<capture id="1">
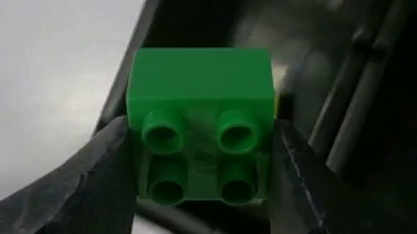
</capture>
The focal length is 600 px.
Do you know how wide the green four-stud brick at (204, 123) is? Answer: 1.2 inches.
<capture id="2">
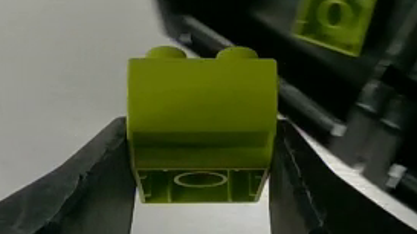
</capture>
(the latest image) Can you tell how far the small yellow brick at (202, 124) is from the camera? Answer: 5.1 inches.
